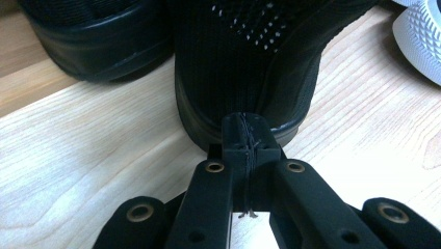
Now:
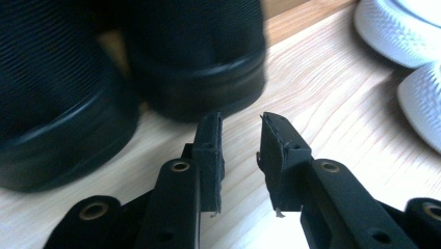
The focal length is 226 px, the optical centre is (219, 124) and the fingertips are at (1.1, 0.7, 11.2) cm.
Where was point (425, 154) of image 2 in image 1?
[412, 79]
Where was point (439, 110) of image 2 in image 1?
[425, 37]
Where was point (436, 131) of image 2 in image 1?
[426, 57]
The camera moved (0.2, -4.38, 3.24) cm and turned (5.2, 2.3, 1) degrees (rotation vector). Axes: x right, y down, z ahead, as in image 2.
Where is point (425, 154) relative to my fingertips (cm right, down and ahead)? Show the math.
Match in image 1: (412, 79)
Lens distortion: small
Corrected for the turn = (412, 79) rotated by (-5.2, -2.3, -1) degrees = (394, 98)
Shift in y = 98 − 154 = -56 px
Pixels from centre = 98 − 124 = -26 px
Depth = (focal length × move down − pixels from centre × move ahead) / shift = (226 × (-4.38) − (-26) × 3.24) / (-56) = (-989.88 − (-84.24)) / (-56) = -905.64 / (-56) = 16.2 cm
Right of the camera ≈ 15.0 cm
Down from the camera ≈ 2.2 cm
Offset = (right, down, depth) − fingertips = (15.0, 2.2, 16.2) − (1.1, 0.7, 11.2) = (13.9, 1.5, 5.0) cm
Would the fingertips close on that exact spot? no
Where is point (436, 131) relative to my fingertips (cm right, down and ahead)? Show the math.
Match in image 1: (426, 57)
Lens distortion: small
Corrected for the turn = (426, 57) rotated by (-5.2, -2.3, -1) degrees = (405, 77)
Shift in y = 77 − 131 = -54 px
Pixels from centre = 77 − 124 = -47 px
Depth = (focal length × move down − pixels from centre × move ahead) / shift = (226 × (-4.38) − (-47) × 3.24) / (-54) = (-989.88 − (-152.28)) / (-54) = -837.6 / (-54) = 15.5 cm
Right of the camera = (x − centre x) × depth / focal length = (436 − 219) × 15.5 / 226 = 14.9 cm
Down from the camera = (y − centre y) × depth / focal length = (131 − 124) × 15.5 / 226 = 0.5 cm
Offset = (right, down, depth) − fingertips = (14.9, 0.5, 15.5) − (1.1, 0.7, 11.2) = (13.8, -0.2, 4.3) cm
Would the fingertips close on that exact spot? no
